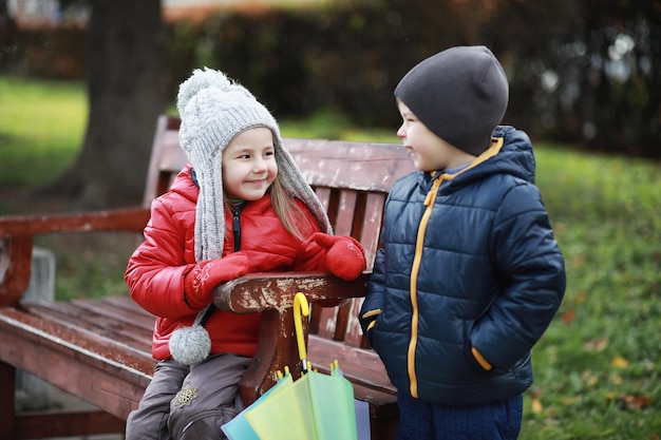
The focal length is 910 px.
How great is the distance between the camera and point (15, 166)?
11.4 metres

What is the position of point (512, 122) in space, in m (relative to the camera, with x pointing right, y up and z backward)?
(2.57, 1.37, -12.81)

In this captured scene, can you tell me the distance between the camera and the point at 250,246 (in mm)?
2822

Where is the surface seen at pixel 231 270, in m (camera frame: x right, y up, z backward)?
(-0.28, -0.14, -2.54)

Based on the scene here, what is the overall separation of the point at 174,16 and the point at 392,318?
14158 millimetres

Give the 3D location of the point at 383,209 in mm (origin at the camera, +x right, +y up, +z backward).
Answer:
(193, 38, -3285)

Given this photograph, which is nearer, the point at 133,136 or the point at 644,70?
the point at 133,136

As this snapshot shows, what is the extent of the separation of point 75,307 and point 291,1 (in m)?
11.9

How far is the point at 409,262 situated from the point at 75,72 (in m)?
18.2

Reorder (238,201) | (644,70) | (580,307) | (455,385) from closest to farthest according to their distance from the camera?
(455,385) < (238,201) < (580,307) < (644,70)

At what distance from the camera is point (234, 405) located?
2.63 metres

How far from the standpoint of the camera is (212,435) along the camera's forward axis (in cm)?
255

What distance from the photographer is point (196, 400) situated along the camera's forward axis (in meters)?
2.60

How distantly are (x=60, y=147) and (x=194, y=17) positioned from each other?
3.76 meters

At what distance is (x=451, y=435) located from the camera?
8.14 ft

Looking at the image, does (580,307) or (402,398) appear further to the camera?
(580,307)

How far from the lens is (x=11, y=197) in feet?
30.3

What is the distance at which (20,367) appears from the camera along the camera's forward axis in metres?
3.73

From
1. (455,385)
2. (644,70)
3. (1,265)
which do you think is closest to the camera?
(455,385)

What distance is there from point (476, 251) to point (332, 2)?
1198cm

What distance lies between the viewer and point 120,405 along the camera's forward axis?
122 inches

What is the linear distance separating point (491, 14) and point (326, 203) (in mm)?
7510

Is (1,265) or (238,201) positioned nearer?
(238,201)
